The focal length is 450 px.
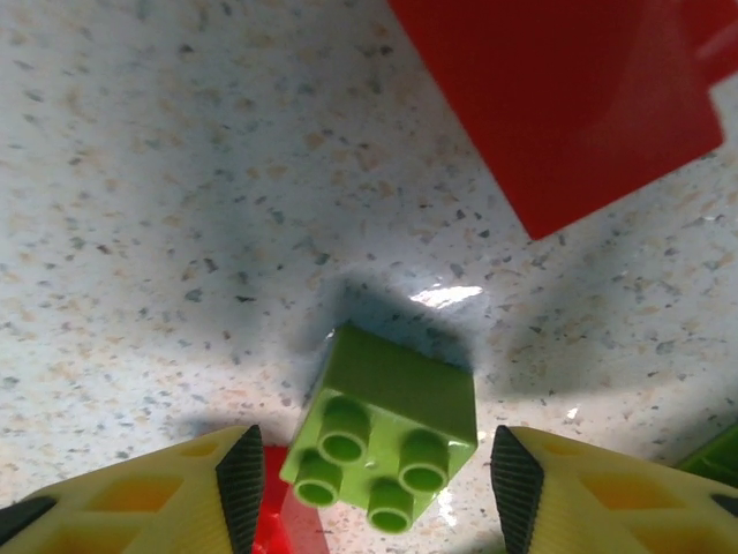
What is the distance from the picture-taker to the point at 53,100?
81 millimetres

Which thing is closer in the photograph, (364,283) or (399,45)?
(399,45)

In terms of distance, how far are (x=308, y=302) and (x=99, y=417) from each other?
79mm

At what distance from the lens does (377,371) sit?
89 millimetres

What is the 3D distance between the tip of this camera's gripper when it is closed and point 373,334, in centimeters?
2.4

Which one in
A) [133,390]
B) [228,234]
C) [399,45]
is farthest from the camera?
[133,390]

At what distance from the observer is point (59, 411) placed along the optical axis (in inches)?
5.06

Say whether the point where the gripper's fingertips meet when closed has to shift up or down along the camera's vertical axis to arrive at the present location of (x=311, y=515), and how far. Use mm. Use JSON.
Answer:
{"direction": "down", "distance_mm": 33}

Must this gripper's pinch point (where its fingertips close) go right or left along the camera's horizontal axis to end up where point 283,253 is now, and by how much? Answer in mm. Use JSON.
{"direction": "left", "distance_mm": 19}

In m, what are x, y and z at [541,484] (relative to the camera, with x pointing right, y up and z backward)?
(0.026, -0.031, -0.068)

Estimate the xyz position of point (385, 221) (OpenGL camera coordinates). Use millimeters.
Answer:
(3, 11, -83)

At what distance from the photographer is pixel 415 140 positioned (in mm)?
75

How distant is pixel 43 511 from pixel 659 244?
4.04 inches

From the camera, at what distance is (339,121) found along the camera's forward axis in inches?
2.96

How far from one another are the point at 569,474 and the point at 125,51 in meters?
0.098

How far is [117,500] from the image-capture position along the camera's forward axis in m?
0.067

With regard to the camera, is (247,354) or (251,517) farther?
(247,354)

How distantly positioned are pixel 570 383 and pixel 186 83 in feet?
0.311

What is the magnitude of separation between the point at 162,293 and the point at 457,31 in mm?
85

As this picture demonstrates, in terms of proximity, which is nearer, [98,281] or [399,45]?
[399,45]

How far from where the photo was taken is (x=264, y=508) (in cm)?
10.8

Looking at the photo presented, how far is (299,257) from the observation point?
90 mm

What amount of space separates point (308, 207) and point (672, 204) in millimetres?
63

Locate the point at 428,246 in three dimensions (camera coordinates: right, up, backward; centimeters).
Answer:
(1.1, 0.7, -8.5)

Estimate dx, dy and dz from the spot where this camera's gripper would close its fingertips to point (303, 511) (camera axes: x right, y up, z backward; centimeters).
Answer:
(-2.0, -2.9, -3.1)

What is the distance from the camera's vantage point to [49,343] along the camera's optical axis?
0.374 feet

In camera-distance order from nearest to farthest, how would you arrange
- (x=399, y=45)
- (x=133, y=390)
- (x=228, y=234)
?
(x=399, y=45)
(x=228, y=234)
(x=133, y=390)
